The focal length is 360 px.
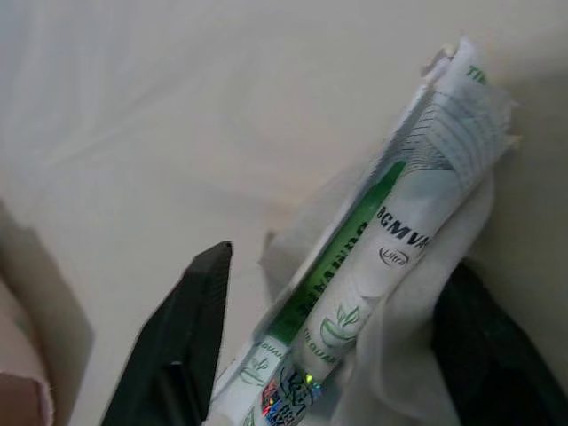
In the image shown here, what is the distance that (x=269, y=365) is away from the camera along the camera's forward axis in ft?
0.329

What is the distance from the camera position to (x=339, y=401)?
101 mm

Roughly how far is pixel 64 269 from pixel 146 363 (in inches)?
6.43

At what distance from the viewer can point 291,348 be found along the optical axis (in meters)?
0.097

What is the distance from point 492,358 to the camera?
0.215 feet

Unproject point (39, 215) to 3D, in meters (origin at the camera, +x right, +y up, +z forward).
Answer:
(-0.151, -0.004, 0.220)

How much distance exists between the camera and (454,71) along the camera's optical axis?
0.211ft

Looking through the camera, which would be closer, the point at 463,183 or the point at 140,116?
the point at 463,183

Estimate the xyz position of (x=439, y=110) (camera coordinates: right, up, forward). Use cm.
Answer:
(2.9, 1.8, 6.6)

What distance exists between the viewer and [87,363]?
178mm

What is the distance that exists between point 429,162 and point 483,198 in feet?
0.050

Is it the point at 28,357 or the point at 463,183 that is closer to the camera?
the point at 463,183

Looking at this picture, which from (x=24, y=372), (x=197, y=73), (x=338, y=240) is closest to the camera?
(x=338, y=240)

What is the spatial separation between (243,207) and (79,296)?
0.118 metres

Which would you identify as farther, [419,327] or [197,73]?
[197,73]

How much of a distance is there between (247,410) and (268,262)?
1.75 inches

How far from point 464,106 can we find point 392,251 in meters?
0.031

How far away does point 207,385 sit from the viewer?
7.8 cm

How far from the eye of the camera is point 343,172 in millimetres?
107

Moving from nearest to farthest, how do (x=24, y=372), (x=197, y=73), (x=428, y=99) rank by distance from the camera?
1. (x=428, y=99)
2. (x=197, y=73)
3. (x=24, y=372)

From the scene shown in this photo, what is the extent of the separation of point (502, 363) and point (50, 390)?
226 mm

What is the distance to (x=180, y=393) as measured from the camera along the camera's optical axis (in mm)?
68

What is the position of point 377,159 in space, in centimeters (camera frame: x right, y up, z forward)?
(2.0, 1.1, 7.7)
